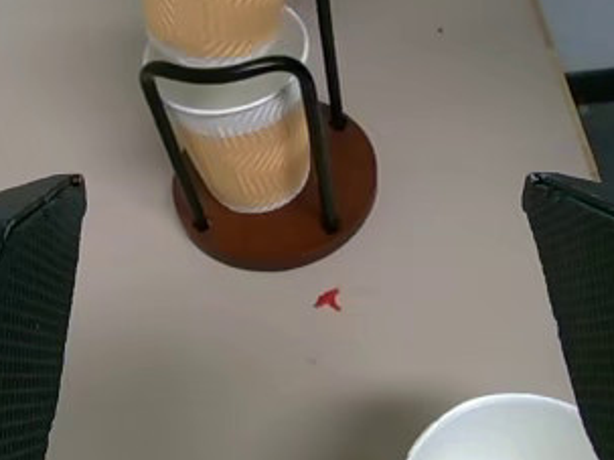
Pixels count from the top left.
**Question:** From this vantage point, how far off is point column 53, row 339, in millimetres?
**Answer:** 91

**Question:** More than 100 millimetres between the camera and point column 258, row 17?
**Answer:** yep

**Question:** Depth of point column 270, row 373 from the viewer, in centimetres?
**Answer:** 35.2

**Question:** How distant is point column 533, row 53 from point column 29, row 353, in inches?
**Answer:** 15.7

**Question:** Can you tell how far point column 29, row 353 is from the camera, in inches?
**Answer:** 3.2

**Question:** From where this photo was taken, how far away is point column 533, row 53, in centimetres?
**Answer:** 43.4

